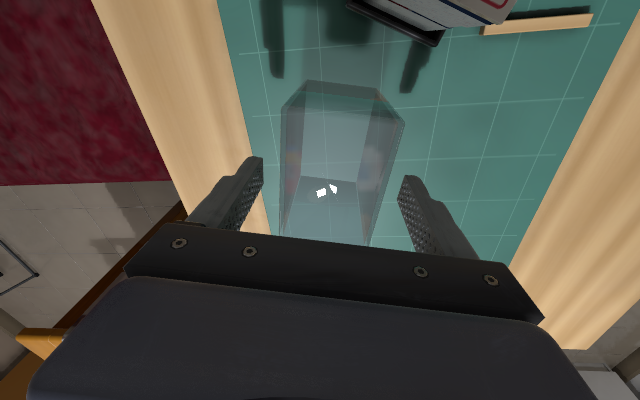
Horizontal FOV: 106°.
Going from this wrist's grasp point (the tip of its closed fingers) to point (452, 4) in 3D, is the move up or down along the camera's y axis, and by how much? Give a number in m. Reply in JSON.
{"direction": "up", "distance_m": 0.066}

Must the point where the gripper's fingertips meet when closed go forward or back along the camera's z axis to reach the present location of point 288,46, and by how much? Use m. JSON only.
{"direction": "forward", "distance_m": 0.032}

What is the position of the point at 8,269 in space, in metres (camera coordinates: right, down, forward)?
(-2.268, 0.506, 1.773)

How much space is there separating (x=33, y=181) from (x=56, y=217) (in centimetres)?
98.2

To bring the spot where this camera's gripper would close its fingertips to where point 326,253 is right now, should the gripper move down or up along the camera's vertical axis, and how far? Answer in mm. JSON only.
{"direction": "down", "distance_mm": 30}

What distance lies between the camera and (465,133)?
0.732ft

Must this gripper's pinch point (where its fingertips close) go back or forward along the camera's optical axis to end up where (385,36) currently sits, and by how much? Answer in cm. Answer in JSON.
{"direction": "forward", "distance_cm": 2.4}

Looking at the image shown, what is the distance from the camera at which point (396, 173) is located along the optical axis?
250 mm

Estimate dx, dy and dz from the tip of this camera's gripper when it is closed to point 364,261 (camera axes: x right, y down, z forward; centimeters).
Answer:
(0.5, 3.2, -9.0)

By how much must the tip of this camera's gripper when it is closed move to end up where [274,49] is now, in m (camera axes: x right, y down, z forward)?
(-0.045, -0.108, 0.034)

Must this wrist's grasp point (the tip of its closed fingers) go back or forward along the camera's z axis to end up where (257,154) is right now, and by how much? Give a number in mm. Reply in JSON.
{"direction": "forward", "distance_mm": 85}

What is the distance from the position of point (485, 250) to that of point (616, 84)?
0.623 feet

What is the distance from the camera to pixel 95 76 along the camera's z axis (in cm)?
57.7

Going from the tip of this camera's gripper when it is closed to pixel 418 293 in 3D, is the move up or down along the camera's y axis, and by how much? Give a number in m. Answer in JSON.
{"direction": "down", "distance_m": 0.039}

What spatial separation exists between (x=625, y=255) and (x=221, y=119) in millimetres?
499

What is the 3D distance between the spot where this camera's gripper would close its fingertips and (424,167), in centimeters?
12.7

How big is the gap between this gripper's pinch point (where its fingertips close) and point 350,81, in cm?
9.8

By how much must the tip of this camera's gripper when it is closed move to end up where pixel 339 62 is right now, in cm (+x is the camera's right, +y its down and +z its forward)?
(0.8, -9.8, 3.6)

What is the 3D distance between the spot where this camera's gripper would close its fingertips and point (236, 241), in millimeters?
99

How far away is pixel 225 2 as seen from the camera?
0.182 m
